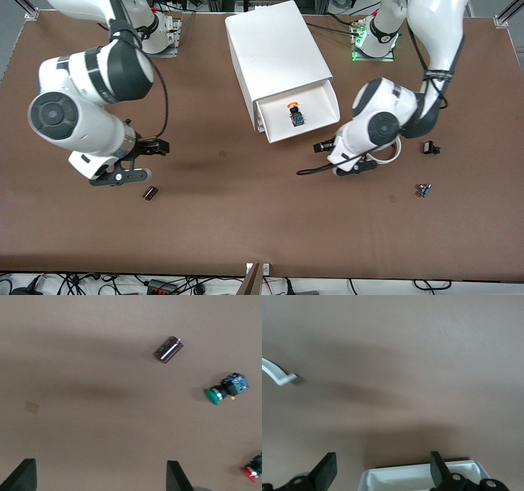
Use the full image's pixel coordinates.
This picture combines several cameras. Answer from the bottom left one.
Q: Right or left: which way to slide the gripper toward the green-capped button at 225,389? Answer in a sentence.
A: It's right for the green-capped button at 225,389.
